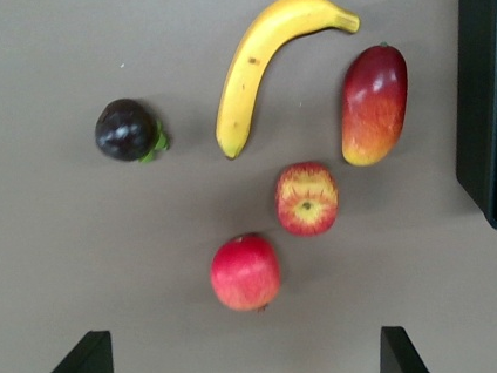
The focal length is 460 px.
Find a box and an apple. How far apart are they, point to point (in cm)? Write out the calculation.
Box: at (475, 104), depth ≈ 43.9 cm
Apple: at (306, 199), depth ≈ 45.1 cm
Difference in the image plane ≈ 18.8 cm
Depth difference = 45.1 - 43.9 = 1.2 cm
Total distance = sqrt(difference in the image plane^2 + depth difference^2) = sqrt(18.8^2 + 1.2^2) = 18.8 cm
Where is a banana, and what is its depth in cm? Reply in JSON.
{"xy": [265, 56], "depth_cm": 43.3}
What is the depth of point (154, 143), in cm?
45.6
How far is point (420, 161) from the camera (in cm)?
50.7
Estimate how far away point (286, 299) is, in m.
0.55
